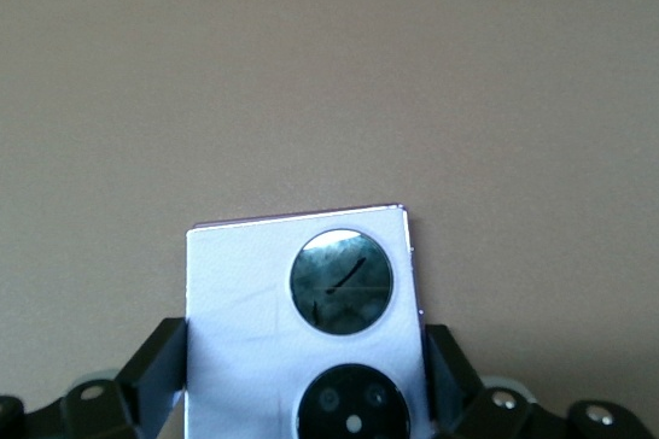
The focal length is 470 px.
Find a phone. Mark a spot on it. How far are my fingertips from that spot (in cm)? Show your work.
Where the fingertips would meet: at (310, 338), depth ≈ 16.4 cm
Phone: at (304, 314), depth ≈ 14.6 cm
Forward = object depth - fingertip depth = 14.6 - 16.4 = -1.8 cm
Right of the fingertips ≈ 0.0 cm
Down from the fingertips ≈ -1.4 cm
Distance = √(forward² + right² + down²) = √((-1.8)² + 0.0² + (-1.4)²) = 2.3 cm
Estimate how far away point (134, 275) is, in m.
0.173
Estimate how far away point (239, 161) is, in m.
0.182
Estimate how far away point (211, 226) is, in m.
0.167
